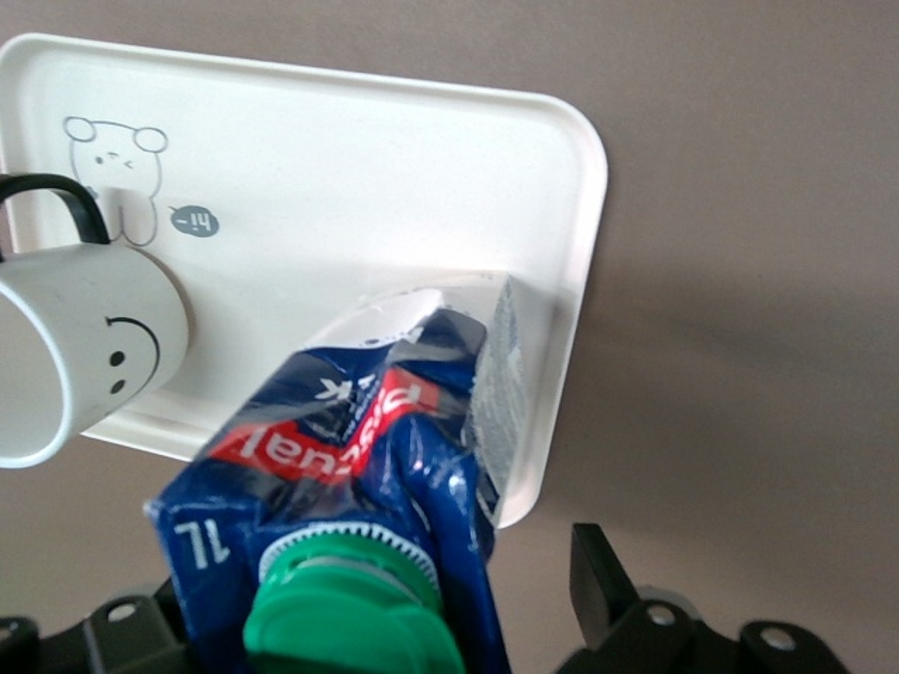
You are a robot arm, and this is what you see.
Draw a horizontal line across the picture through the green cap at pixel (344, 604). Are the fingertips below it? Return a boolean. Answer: False.
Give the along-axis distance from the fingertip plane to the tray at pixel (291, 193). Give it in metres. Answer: Approx. 0.121 m.
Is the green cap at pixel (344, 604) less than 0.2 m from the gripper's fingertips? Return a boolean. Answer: True
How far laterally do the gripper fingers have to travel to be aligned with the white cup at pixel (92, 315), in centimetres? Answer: Left: 14.8 cm.
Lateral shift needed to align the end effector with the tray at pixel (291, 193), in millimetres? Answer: Left: 68 mm.
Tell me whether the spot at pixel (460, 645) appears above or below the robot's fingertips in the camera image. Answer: Below.
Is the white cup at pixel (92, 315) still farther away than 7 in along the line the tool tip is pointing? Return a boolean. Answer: False
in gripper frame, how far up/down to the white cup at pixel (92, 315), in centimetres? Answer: Up: 6.1 cm.
